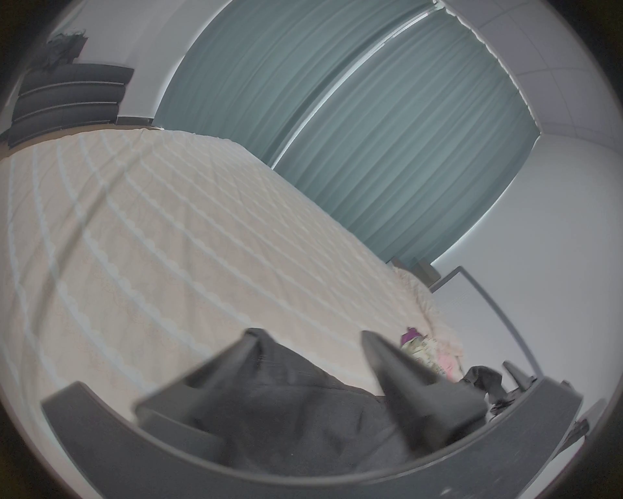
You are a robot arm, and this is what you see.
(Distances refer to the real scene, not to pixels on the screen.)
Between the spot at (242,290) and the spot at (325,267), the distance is 324 millimeters.
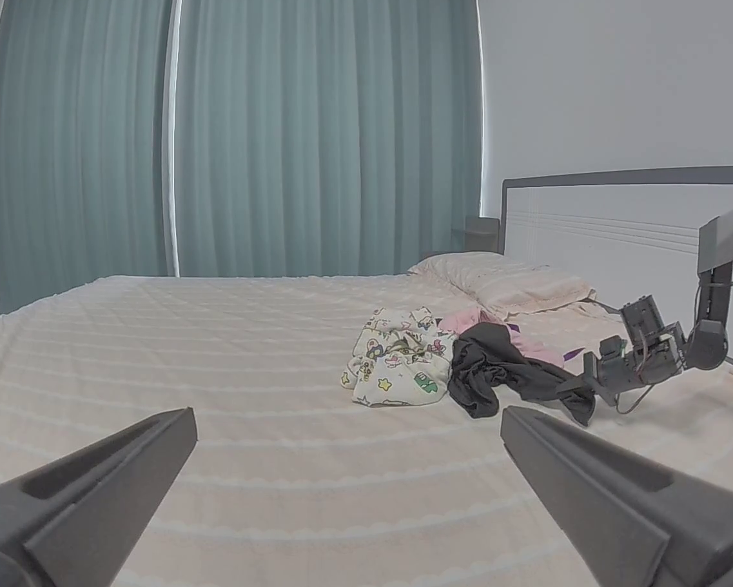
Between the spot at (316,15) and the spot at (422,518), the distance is 2152 millimeters.
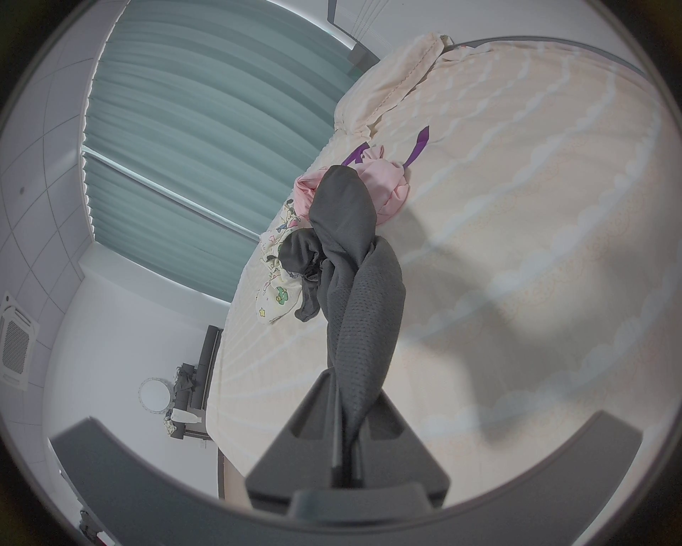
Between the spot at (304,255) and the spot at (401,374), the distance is 227 millimeters.
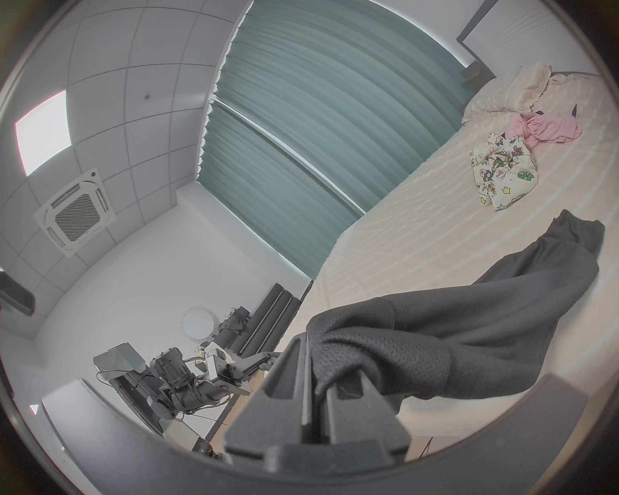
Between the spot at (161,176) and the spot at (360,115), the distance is 2810 millimeters.
